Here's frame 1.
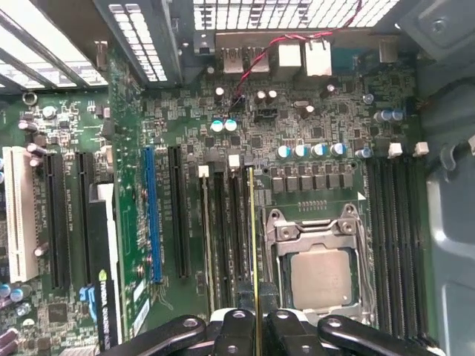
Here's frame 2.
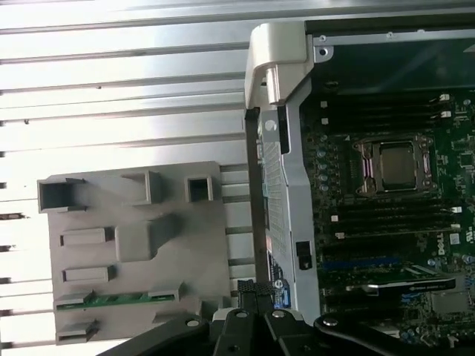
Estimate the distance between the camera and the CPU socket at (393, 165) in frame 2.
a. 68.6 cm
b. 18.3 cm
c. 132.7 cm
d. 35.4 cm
d
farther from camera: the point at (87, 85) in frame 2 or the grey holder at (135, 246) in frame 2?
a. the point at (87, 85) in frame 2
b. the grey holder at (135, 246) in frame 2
a
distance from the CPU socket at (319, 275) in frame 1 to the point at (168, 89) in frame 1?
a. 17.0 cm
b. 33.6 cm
a
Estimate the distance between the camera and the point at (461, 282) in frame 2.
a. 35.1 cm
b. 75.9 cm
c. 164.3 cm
a
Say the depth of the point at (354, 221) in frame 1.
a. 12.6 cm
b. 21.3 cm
b
